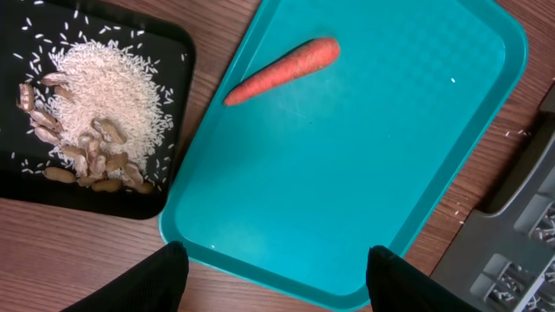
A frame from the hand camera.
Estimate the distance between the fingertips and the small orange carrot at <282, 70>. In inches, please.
Roughly 8.6 in.

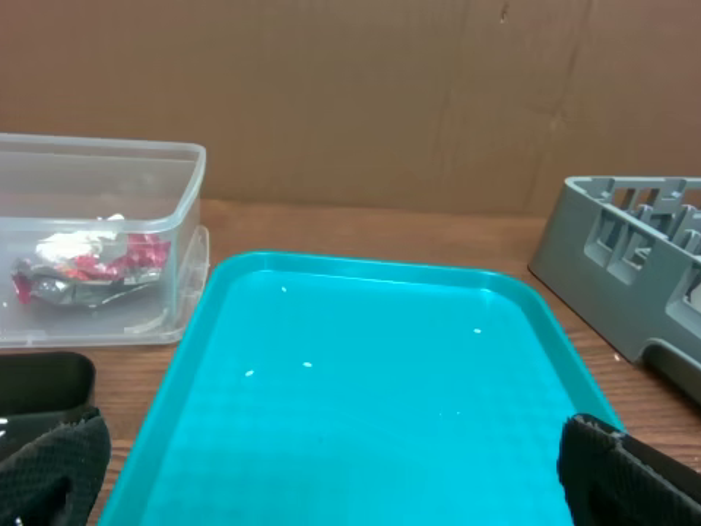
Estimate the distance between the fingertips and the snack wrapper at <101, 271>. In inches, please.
Roughly 10.7 in.

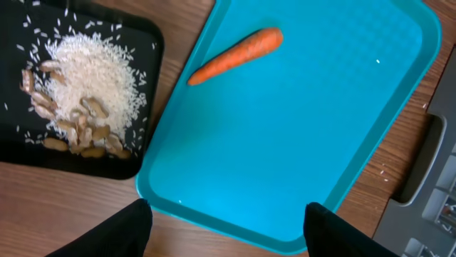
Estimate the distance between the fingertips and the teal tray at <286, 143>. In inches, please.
Roughly 10.2 in.

